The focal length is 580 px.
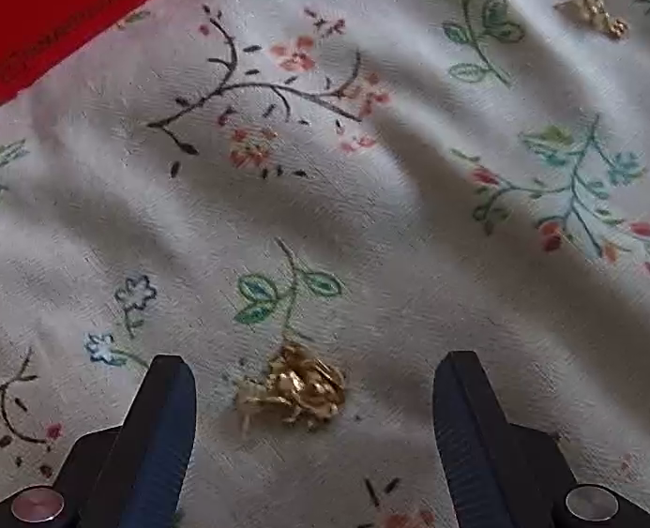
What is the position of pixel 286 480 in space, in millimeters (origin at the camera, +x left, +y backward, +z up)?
(7, -128, -42)

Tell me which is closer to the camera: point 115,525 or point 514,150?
point 115,525

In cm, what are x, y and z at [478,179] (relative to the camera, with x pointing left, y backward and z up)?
(-3.3, -14.6, 1.8)

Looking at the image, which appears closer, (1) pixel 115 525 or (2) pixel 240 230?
(1) pixel 115 525

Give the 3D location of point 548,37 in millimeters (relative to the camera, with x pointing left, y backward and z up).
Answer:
(-56, -159, 56)

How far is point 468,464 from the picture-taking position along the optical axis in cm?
8.9

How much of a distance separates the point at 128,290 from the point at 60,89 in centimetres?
6.1

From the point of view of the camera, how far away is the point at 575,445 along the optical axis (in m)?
0.123

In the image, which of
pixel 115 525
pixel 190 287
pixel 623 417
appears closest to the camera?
pixel 115 525

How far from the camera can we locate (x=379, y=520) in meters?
0.123

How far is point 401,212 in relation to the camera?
0.146 metres

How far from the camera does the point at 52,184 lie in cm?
15.4

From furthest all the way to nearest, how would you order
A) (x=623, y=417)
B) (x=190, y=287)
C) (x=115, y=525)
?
1. (x=190, y=287)
2. (x=623, y=417)
3. (x=115, y=525)

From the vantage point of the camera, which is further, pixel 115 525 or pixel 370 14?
pixel 370 14

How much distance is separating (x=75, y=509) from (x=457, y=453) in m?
0.052

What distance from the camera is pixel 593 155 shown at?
0.485ft

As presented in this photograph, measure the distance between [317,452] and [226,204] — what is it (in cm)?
5.7

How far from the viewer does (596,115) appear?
0.498 ft

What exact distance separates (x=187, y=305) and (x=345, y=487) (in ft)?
0.164

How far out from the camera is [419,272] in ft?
0.464

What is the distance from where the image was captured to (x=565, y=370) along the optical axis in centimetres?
12.9

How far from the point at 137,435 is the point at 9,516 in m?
0.023

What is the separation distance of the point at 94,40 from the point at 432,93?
3.63 inches
